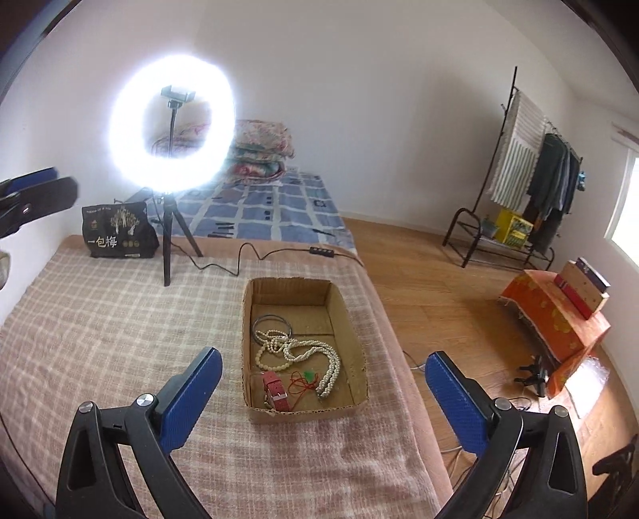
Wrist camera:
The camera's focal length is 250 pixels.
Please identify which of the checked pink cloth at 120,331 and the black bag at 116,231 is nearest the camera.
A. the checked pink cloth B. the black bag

A

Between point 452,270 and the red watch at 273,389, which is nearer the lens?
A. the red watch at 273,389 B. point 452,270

A

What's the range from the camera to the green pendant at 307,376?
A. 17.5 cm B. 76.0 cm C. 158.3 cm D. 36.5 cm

D

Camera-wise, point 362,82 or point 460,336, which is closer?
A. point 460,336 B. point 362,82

A

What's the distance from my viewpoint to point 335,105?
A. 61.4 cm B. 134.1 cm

B

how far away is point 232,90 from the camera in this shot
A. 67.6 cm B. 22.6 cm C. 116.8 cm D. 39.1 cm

C

